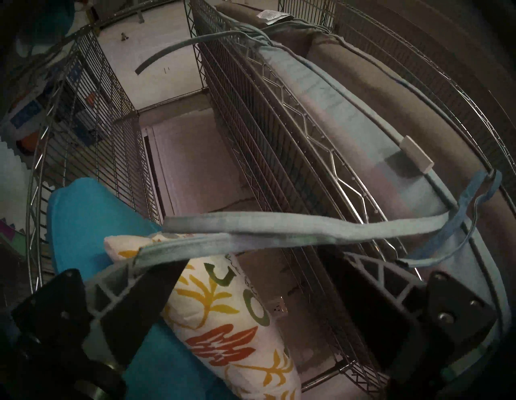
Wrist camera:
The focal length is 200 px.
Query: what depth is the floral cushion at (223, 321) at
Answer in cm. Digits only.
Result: 19.2
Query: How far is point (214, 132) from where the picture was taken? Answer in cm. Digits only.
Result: 100.6
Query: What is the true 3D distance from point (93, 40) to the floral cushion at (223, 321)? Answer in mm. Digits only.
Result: 887
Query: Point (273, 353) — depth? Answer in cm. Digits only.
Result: 20.5
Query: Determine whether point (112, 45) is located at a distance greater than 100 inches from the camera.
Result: No.
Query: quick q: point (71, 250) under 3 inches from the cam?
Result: No.
